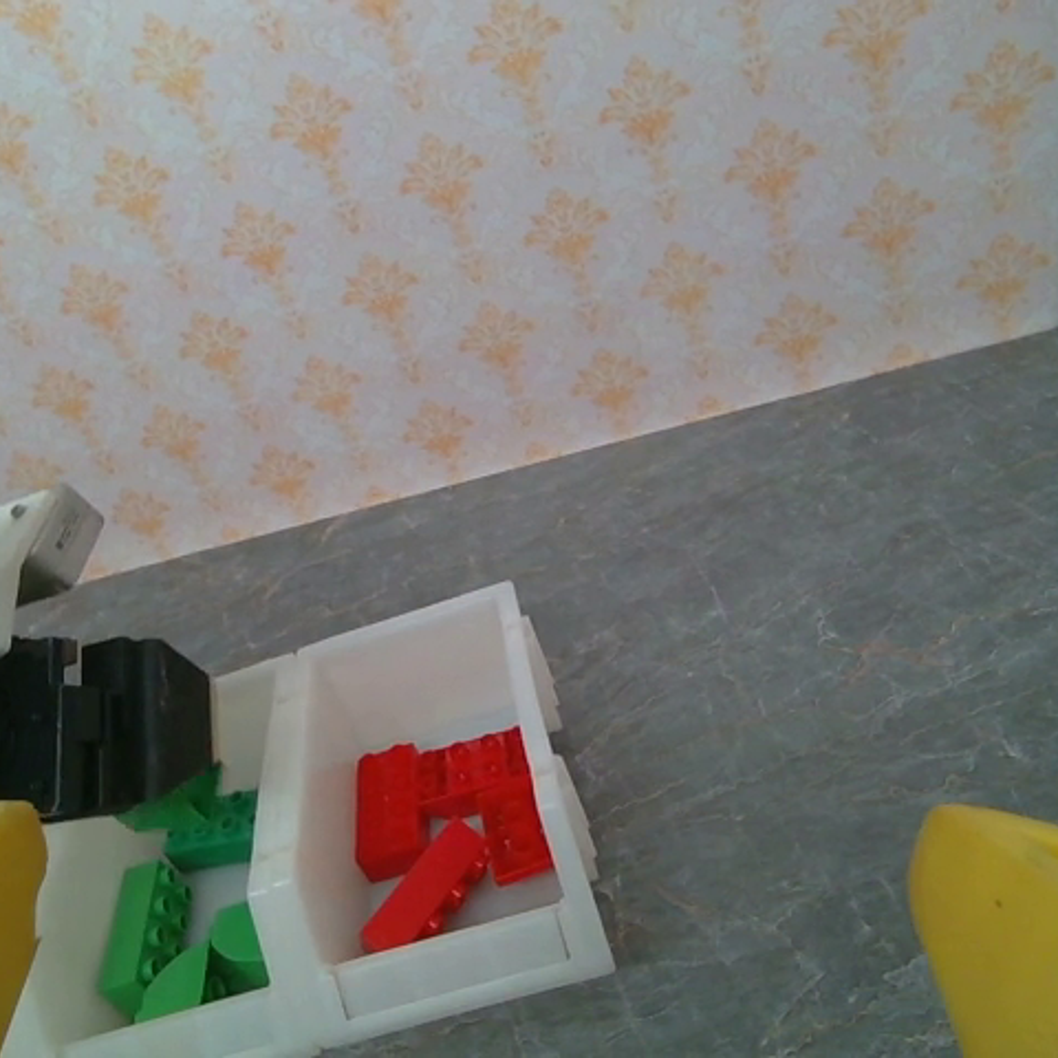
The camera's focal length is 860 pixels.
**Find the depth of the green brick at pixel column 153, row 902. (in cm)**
41 cm

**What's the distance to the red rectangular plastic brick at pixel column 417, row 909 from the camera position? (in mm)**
360 mm

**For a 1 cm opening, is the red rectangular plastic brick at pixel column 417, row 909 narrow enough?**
No

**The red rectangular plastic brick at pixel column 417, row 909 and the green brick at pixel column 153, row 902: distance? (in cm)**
14 cm

